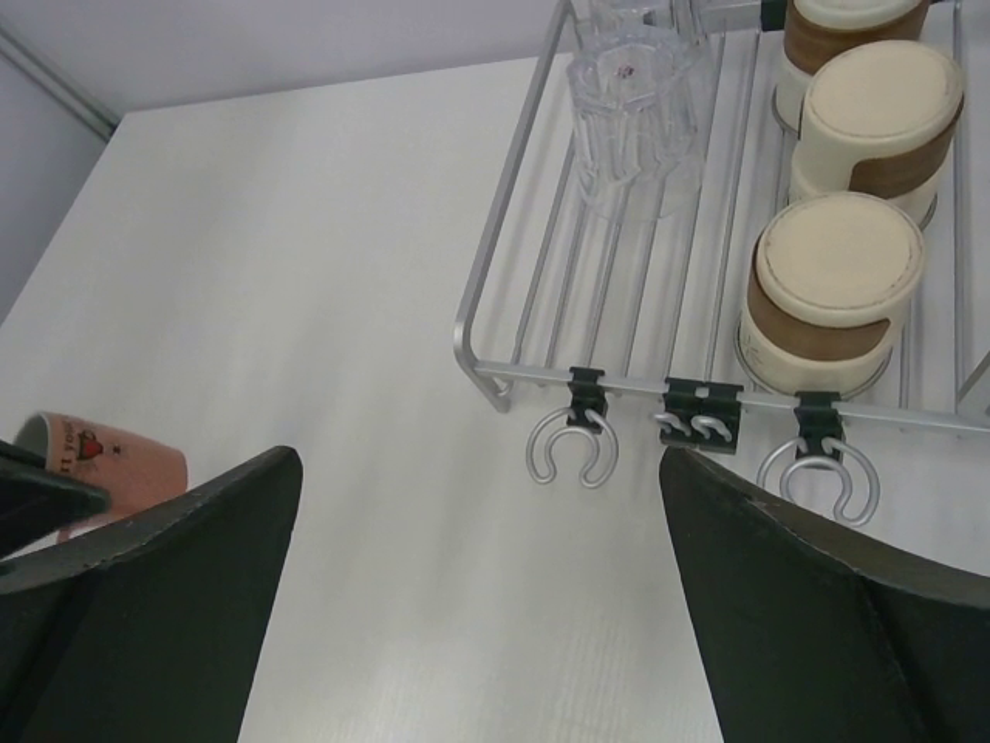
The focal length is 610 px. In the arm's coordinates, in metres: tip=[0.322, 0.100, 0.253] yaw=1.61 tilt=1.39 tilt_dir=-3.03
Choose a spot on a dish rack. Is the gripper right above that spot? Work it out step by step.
Dish rack: at (672, 270)
Where the gripper would land: (626, 602)
Offset right in the picture ≈ 0.057 m
Offset up in the picture ≈ 0.217 m
Picture right, in the arm's axes = (cos(yaw), sin(yaw)) = (cos(1.61), sin(1.61)) = (-0.039, 0.999)
Picture up, in the arm's axes = (-sin(yaw), cos(yaw)) = (-0.999, -0.039)
Move = offset right × picture right + offset up × picture up = 0.057 × (-0.039, 0.999) + 0.217 × (-0.999, -0.039) = (-0.219, 0.048) m
New position = tip + move = (0.322, 0.100) + (-0.219, 0.048) = (0.103, 0.148) m
Length of the move = √((-0.219)² + 0.048²) = 0.224 m
Lined up (within 0.02 m)? 0.224 ≥ 0.02, so no
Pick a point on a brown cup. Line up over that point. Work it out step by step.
Brown cup: at (143, 472)
Where the gripper would land: (626, 602)
Offset right in the picture ≈ -0.281 m
Offset up in the picture ≈ 0.077 m
Picture right, in the arm's axes = (cos(yaw), sin(yaw)) = (cos(1.61), sin(1.61)) = (-0.039, 0.999)
Picture up, in the arm's axes = (-sin(yaw), cos(yaw)) = (-0.999, -0.039)
Move = offset right × picture right + offset up × picture up = -0.281 × (-0.039, 0.999) + 0.077 × (-0.999, -0.039) = (-0.066, -0.284) m
New position = tip + move = (0.322, 0.100) + (-0.066, -0.284) = (0.256, -0.184) m
Length of the move = √((-0.066)² + (-0.284)²) = 0.292 m
Lined up already (within 0.02 m)? 0.292 ≥ 0.02, so no
